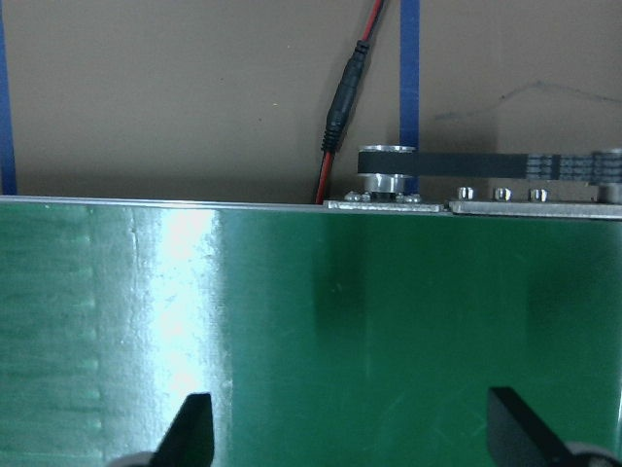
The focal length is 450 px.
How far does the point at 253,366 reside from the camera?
200mm

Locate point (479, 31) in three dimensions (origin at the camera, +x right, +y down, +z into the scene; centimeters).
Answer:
(8.4, -10.3, 23.2)

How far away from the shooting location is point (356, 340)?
0.192 meters

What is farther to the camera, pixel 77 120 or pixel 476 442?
pixel 77 120

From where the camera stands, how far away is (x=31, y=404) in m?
0.217

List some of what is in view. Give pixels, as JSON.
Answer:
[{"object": "red-black cable", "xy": [343, 96]}]

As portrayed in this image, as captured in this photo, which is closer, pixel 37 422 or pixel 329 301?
pixel 329 301

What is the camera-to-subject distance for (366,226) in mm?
184

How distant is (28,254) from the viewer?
207 millimetres

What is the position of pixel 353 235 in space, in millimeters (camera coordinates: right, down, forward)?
(15, 2, 186)

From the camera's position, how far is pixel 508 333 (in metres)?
0.183

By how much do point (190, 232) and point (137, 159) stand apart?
9.5 cm

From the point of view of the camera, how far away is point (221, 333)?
7.89 inches

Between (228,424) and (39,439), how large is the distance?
3.87 inches

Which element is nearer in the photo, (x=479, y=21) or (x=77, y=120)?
(x=479, y=21)

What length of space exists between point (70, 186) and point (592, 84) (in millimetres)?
297

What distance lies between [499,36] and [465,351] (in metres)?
0.160

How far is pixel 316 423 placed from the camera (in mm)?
199
